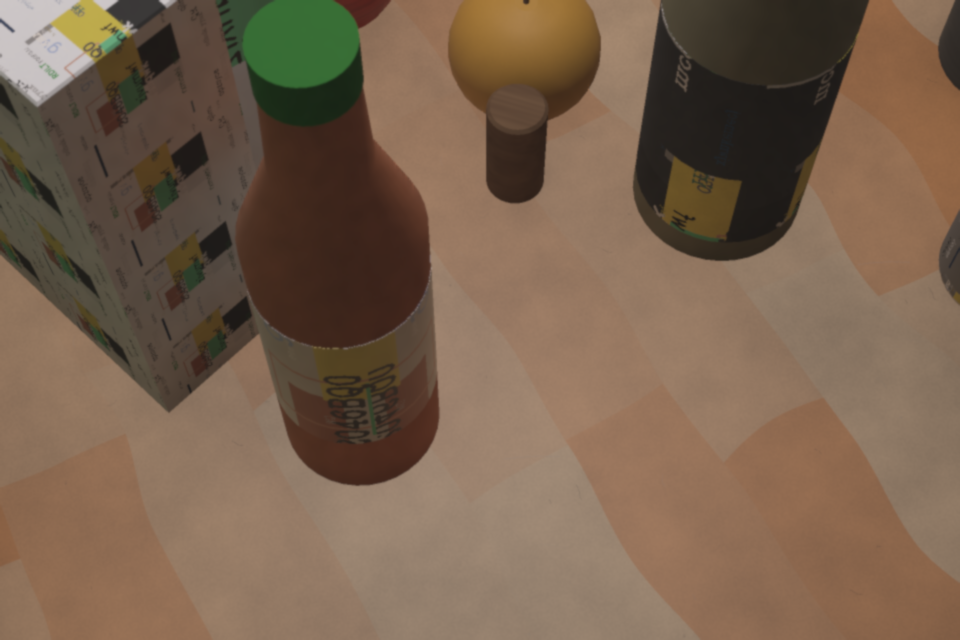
1. What depth does the camera see the cylinder at [516, 142] at, in meters? Reply in plain English.
In camera coordinates, the cylinder at [516, 142] has a depth of 0.606 metres.
2. What depth does the camera see the surface at [511, 13] at, in meters? Reply in plain English.
In camera coordinates, the surface at [511, 13] has a depth of 0.620 metres.
3. What depth does the camera see the bottle at [335, 255] at, in meters? Reply in plain English.
In camera coordinates, the bottle at [335, 255] has a depth of 0.451 metres.
4. What depth does the camera see the surface at [91, 0] at, in meters? Reply in plain English.
In camera coordinates, the surface at [91, 0] has a depth of 0.440 metres.
5. What depth does the camera see the surface at [381, 100] at, in meters? Reply in plain English.
In camera coordinates, the surface at [381, 100] has a depth of 0.672 metres.
